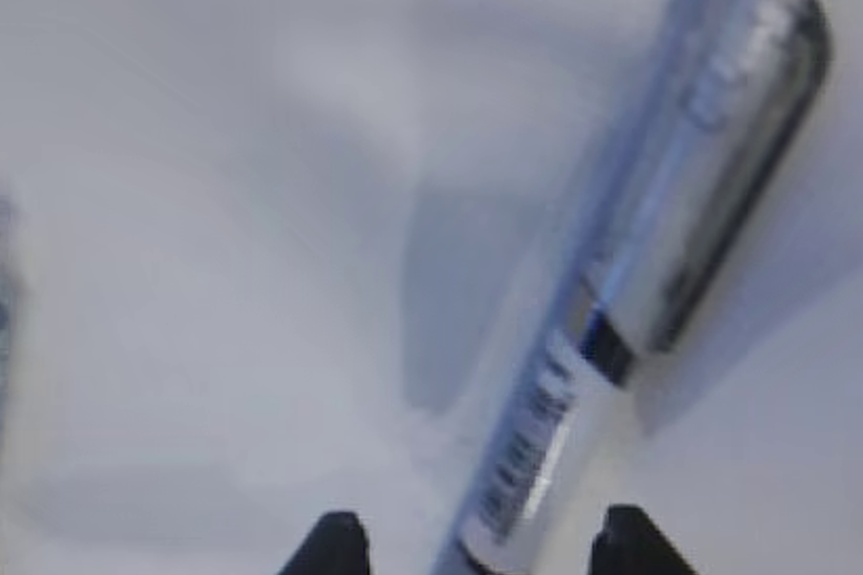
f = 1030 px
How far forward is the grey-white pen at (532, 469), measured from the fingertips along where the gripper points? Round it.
roughly 1 centimeter
